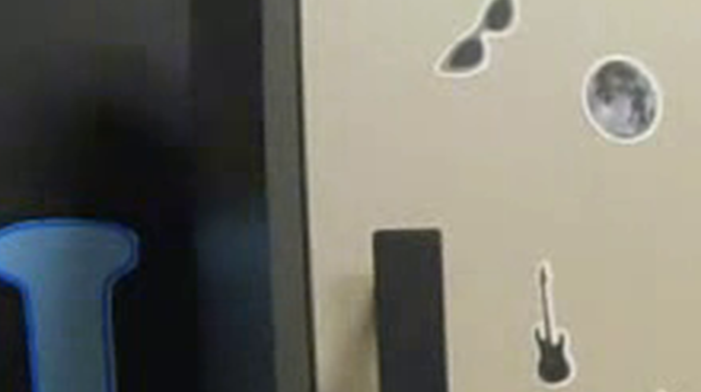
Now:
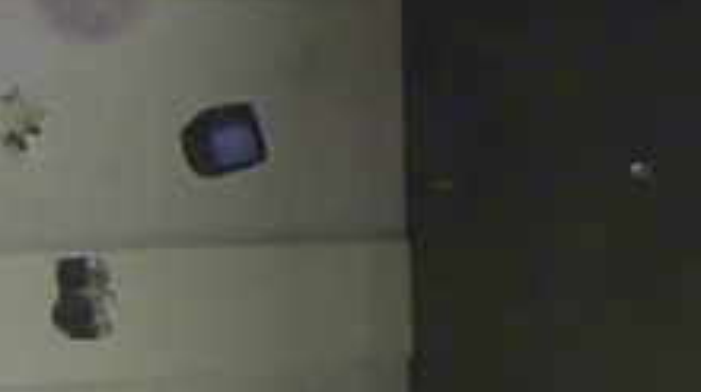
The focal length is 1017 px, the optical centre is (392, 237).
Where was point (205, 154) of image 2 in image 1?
hidden
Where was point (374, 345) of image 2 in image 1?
out of view
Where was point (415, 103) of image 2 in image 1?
out of view
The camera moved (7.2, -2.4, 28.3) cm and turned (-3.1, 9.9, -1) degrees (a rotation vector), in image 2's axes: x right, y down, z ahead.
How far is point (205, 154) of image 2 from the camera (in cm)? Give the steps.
Same point in image 1: hidden, so can't triangulate
Estimated depth ≈ 54.2 cm
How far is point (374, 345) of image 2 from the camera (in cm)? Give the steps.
Same point in image 1: out of view, so can't triangulate
Estimated depth ≈ 58.2 cm
